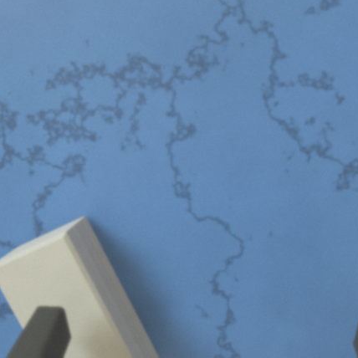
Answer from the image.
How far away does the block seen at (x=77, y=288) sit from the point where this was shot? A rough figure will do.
12 cm
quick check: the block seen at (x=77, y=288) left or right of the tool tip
left
